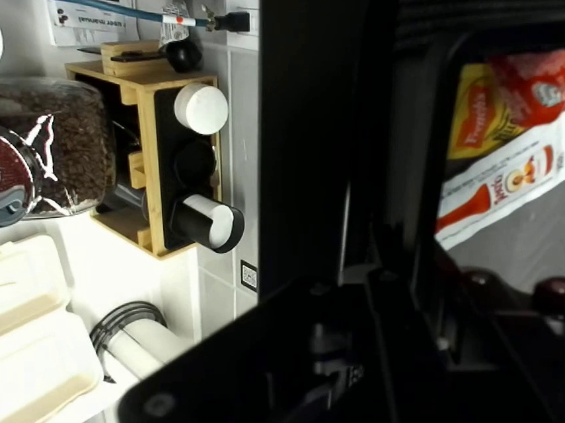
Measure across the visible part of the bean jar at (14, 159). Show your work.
Actual size ≈ 17.1 cm
Edge pixels: (0, 78), (25, 220)
Size in pixels = sqrt((25 - 0)^2 + (220 - 78)^2) = 144 px
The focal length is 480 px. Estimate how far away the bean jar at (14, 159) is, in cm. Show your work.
Depth = focal length * actual size / size in pixels = 480 * 17.1 / 144 = 57.0 cm
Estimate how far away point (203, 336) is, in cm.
94.8
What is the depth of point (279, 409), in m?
0.11
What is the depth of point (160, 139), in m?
0.65
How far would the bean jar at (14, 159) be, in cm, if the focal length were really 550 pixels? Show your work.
Depth = focal length * actual size / size in pixels = 550 * 17.1 / 144 = 65.3 cm
